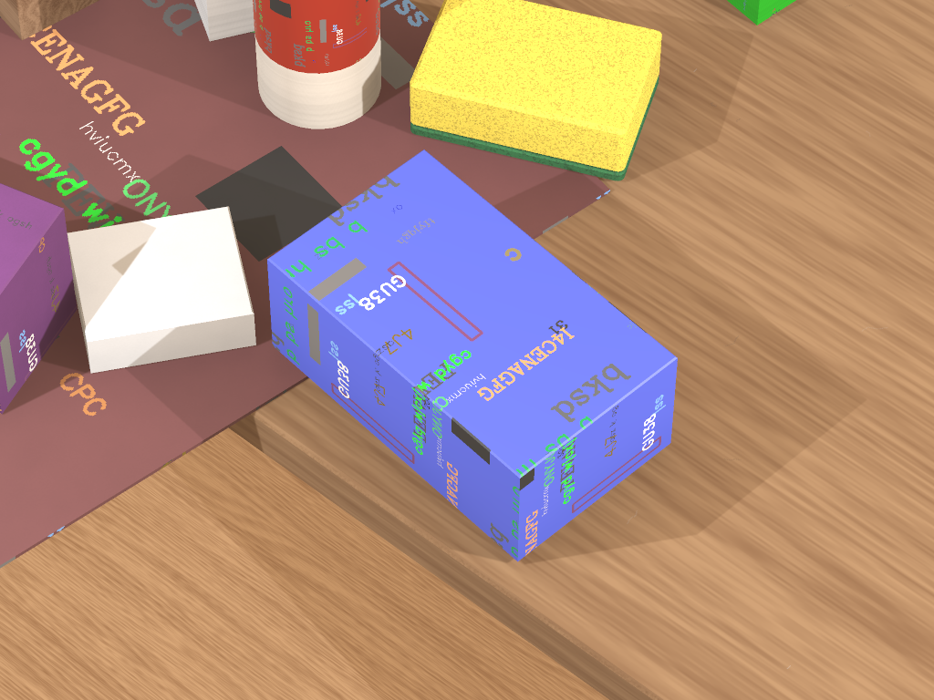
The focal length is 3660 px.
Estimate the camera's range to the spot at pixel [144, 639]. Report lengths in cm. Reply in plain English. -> Somewhere near 244 cm.
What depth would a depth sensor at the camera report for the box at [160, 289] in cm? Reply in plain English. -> Looks like 167 cm.
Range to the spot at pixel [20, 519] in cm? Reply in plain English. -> I'd estimate 162 cm.
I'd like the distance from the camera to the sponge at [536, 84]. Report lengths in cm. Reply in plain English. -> It's roughly 173 cm from the lens.
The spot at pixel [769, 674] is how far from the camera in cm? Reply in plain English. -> That's 158 cm.
